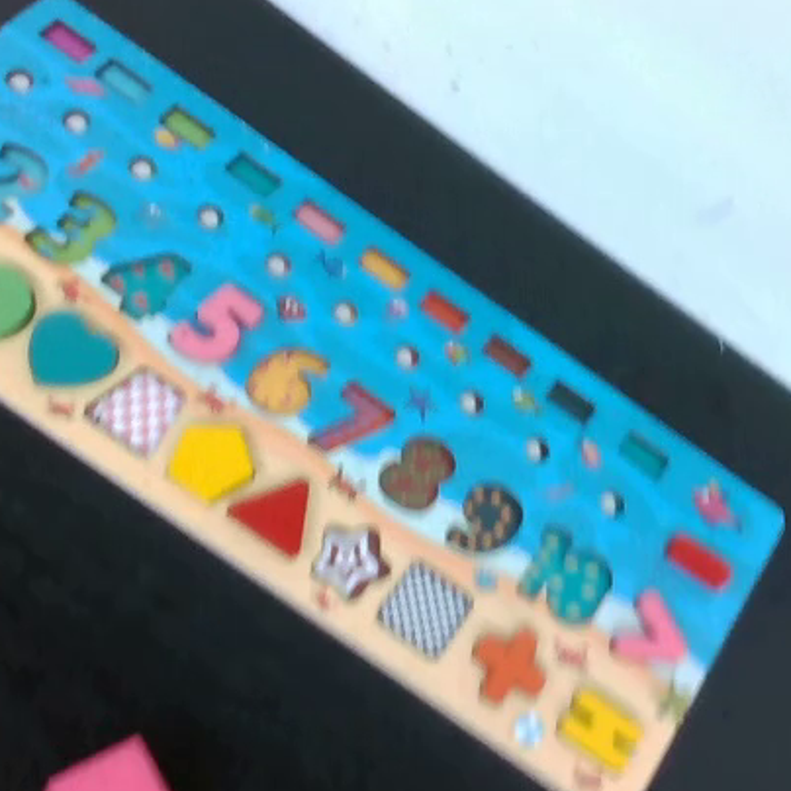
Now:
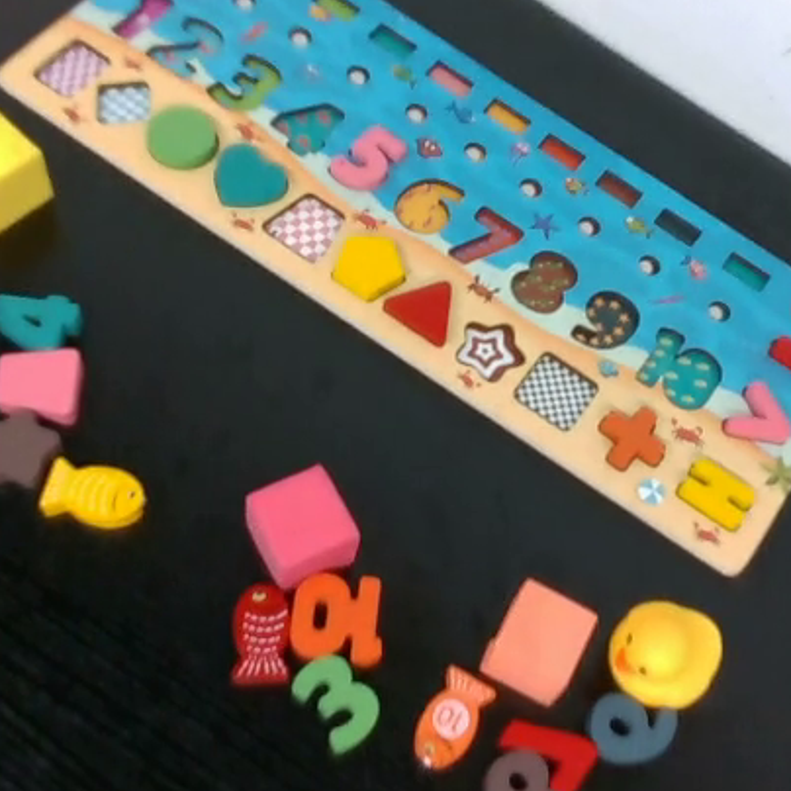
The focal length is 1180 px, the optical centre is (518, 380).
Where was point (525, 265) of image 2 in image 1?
[396, 452]
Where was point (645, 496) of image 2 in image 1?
[521, 735]
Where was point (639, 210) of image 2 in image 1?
[528, 381]
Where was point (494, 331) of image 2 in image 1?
[357, 536]
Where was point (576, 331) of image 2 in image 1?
[451, 534]
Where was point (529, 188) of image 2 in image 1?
[405, 357]
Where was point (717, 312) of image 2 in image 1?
[610, 505]
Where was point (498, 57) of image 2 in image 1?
[377, 193]
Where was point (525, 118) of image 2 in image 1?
[404, 270]
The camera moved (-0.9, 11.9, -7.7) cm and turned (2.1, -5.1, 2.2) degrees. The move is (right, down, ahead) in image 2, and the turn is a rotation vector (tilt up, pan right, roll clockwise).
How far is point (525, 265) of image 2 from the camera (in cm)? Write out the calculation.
In image 1: (396, 452)
Lens distortion: small
Corrected for the turn = (396, 452) rotated by (-2.1, 5.1, -2.2) degrees = (505, 498)
Shift in y = 498 - 265 = 233 px
Pixels from centre = 498 - 380 = 118 px
Depth = (focal length * move down - pixels from centre * move ahead) / shift = (1180 * 11.9 - 118 * (-7.7)) / 233 = (14042 - (-908.6)) / 233 = 14950.6 / 233 = 64.2 cm
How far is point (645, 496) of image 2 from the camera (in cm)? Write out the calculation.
In image 1: (521, 735)
Lens distortion: small
Corrected for the turn = (521, 735) rotated by (-2.1, 5.1, -2.2) degrees = (642, 782)
Shift in y = 782 - 496 = 286 px
Pixels from centre = 782 - 380 = 402 px
Depth = (focal length * move down - pixels from centre * move ahead) / shift = (1180 * 11.9 - 402 * (-7.7)) / 286 = (14042 - (-3095.4)) / 286 = 17137.4 / 286 = 59.9 cm
